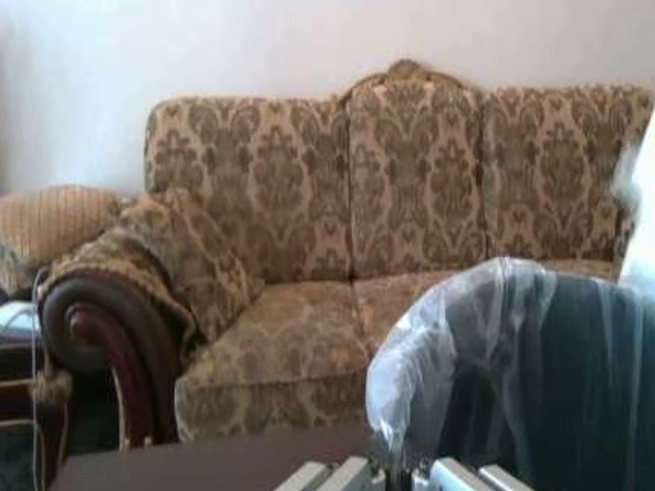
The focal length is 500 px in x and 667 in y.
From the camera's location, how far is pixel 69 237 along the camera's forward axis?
175.6 centimetres

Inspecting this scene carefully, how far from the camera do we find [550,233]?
194.2cm

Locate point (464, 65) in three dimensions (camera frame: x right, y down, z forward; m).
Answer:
(0.615, -0.607, 2.216)

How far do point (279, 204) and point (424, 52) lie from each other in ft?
2.792

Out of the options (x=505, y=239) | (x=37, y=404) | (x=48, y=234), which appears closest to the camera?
(x=37, y=404)

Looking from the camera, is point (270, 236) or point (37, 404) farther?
point (270, 236)

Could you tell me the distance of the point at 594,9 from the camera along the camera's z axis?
219.8cm

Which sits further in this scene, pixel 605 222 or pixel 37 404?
pixel 605 222

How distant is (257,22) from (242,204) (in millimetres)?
633

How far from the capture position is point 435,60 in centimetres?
220.9

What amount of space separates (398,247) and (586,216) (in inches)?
30.73

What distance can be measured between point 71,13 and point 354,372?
5.336ft

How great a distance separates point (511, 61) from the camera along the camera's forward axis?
2.220m

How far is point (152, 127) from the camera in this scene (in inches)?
75.13

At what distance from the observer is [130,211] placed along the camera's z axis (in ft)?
4.927

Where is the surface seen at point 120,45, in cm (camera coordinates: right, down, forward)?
(-83.9, -61.1, 213.8)

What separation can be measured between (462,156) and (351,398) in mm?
960

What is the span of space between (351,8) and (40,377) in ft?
5.101

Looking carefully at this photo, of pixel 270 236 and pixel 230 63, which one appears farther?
pixel 230 63

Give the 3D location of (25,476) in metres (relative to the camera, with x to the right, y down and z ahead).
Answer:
(-1.055, 0.609, 1.792)

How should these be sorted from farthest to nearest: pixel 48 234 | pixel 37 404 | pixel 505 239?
1. pixel 505 239
2. pixel 48 234
3. pixel 37 404

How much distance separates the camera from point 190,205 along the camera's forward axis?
1711mm

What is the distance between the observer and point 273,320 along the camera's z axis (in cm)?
157.9
